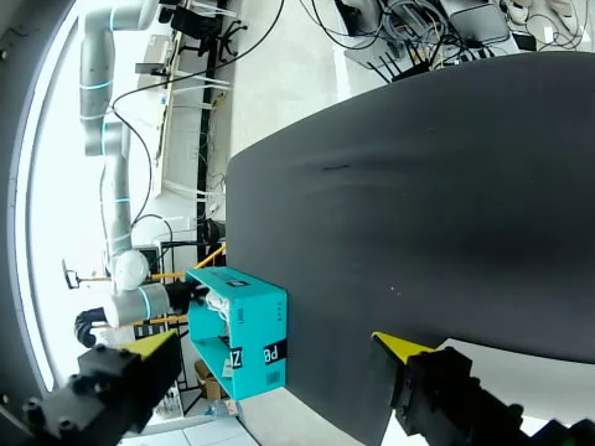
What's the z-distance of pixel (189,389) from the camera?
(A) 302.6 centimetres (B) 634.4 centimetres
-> A
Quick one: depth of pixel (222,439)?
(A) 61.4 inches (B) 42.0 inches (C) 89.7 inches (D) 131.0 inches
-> C
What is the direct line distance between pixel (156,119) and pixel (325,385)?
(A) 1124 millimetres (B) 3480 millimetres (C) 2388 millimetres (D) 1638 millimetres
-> B
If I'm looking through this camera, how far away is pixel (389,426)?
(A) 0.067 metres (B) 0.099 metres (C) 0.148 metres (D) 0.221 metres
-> D
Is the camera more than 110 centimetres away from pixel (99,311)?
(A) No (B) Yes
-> B
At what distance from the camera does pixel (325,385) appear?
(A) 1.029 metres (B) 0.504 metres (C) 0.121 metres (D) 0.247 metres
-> B
